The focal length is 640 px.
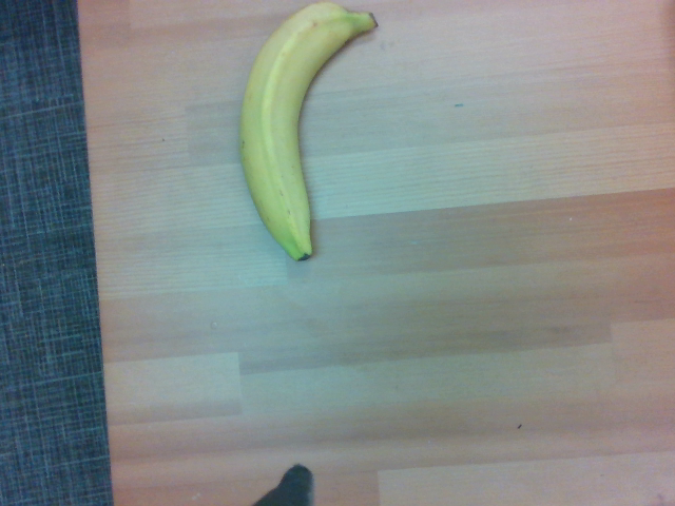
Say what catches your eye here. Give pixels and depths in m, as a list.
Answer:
- single yellow banana (276,136): 0.408 m

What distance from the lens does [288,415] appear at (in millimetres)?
427

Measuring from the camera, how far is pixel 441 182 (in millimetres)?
429

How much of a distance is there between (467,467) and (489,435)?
25 millimetres

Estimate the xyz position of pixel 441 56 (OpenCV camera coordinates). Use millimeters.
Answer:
(69, -129, 433)

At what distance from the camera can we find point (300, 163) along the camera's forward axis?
1.384ft

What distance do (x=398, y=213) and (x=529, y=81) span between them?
124 mm

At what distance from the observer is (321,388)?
1.400 ft

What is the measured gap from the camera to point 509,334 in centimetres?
42.2

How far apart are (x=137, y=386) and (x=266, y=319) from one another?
9.7cm

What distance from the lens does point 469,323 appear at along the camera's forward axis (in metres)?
0.424

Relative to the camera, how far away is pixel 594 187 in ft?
1.389

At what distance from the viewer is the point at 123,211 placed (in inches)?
17.34

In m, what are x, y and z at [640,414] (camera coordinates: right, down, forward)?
(0.194, 0.108, 0.416)

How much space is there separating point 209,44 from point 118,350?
0.218 metres
